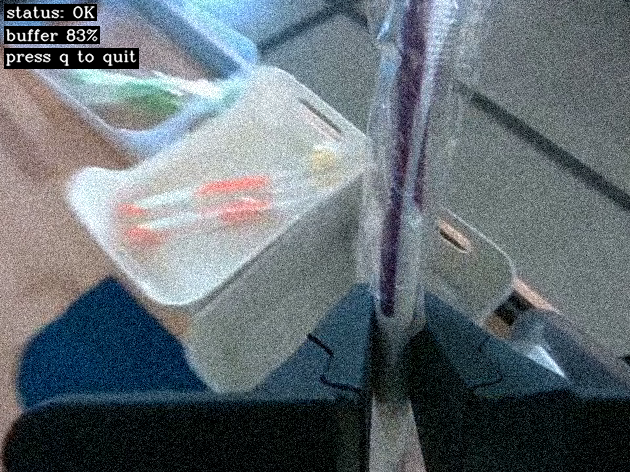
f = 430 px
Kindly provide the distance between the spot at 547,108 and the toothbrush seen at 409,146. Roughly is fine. About 1872 mm.
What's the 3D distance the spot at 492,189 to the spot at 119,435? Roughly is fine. 1567 mm or so.
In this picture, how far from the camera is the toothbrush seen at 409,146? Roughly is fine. Somewhere near 84 mm.
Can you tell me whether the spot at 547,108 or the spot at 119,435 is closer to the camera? Pretty sure it's the spot at 119,435.
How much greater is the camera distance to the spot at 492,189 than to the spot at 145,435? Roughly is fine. My estimate is 1417 mm.
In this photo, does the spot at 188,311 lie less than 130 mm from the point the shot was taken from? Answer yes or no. No
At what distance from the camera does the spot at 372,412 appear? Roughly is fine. Its depth is about 90 mm.
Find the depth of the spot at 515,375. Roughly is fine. About 60 mm.
